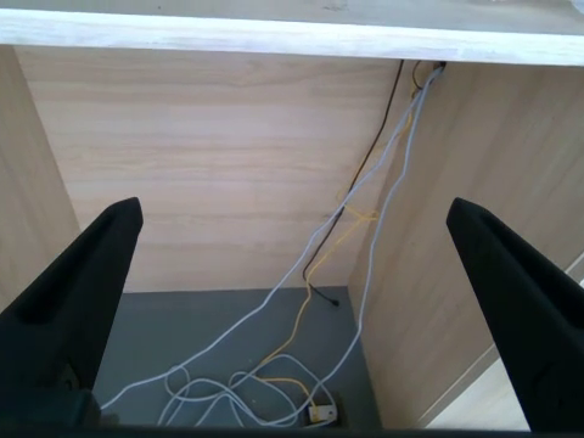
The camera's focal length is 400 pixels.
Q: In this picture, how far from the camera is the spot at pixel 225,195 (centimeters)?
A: 95 cm.
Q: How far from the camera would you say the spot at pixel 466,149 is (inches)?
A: 27 in.
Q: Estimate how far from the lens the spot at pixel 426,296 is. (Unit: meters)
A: 0.82 m.
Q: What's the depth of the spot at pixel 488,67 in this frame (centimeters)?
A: 63 cm.
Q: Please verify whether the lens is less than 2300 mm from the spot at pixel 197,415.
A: Yep.
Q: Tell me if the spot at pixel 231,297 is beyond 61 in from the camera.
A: Nope.
